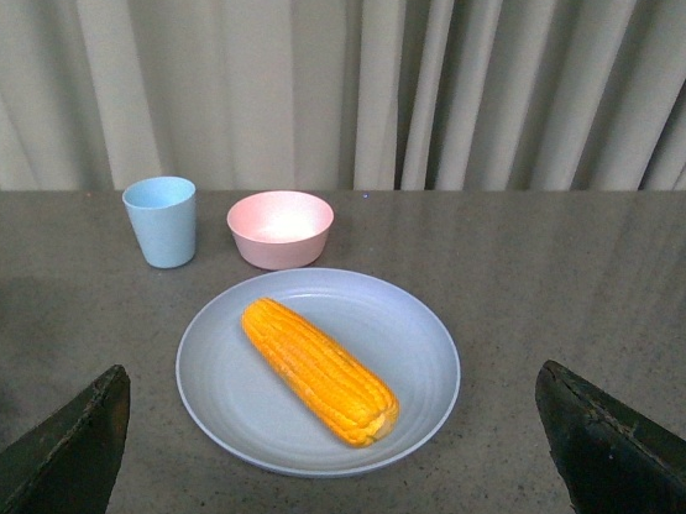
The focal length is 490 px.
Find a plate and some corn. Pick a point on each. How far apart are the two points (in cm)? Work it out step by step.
Plate: at (234, 396), depth ~ 38.5 cm
Corn: at (341, 391), depth ~ 33.8 cm
Difference in the image plane ~ 8.1 cm
Depth difference = 38.5 - 33.8 = 4.7 cm
Straight-line distance = sqrt(difference in the image plane**2 + depth difference**2) = sqrt(8.1**2 + 4.7**2) = 9.4 cm
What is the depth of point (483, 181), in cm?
71.1
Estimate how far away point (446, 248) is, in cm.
57.4
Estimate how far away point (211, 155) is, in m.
0.704
